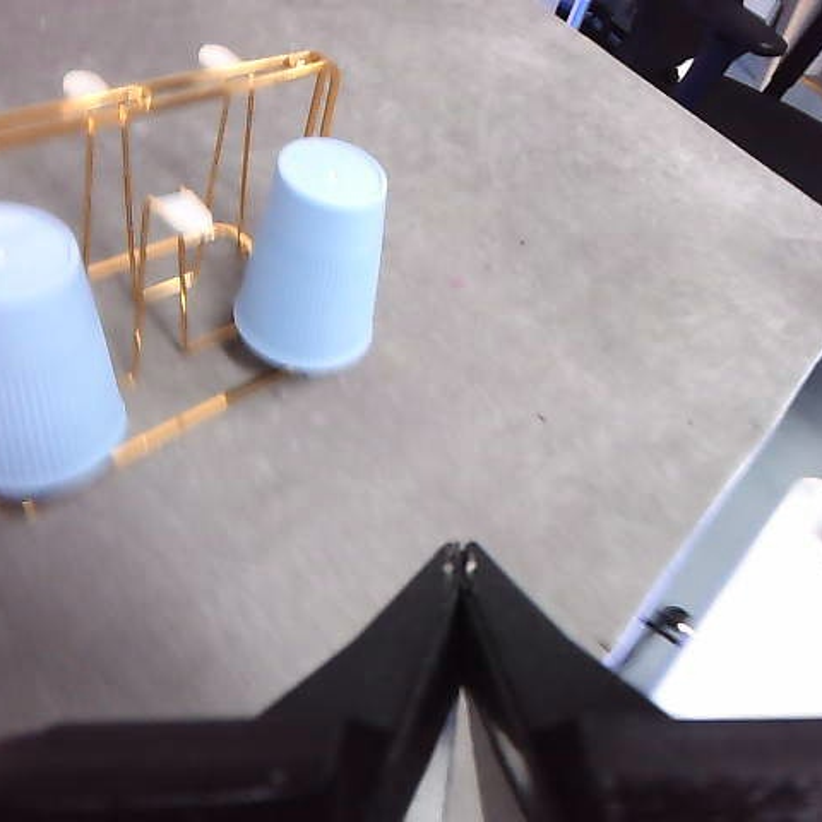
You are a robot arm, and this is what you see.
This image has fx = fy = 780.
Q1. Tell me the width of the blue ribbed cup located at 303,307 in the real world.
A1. Roughly 65 millimeters

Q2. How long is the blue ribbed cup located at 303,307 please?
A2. Roughly 131 millimeters

